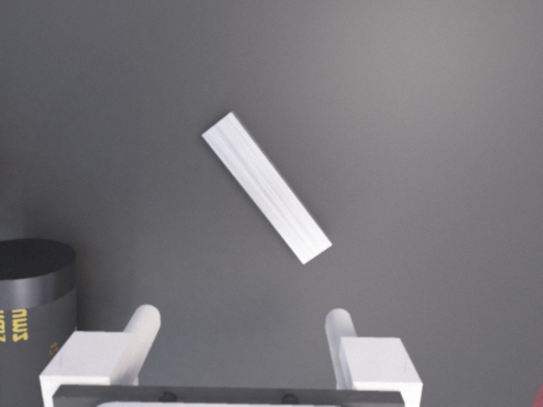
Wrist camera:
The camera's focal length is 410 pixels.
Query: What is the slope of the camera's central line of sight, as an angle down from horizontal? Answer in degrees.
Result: 74
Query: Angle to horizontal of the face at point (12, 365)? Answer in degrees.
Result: 19
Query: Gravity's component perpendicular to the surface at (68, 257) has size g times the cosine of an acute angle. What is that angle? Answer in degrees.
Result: 90
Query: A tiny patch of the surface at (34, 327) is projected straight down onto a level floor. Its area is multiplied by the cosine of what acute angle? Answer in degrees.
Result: 40
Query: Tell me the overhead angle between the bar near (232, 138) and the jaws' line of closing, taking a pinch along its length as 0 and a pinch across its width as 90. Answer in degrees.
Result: 52
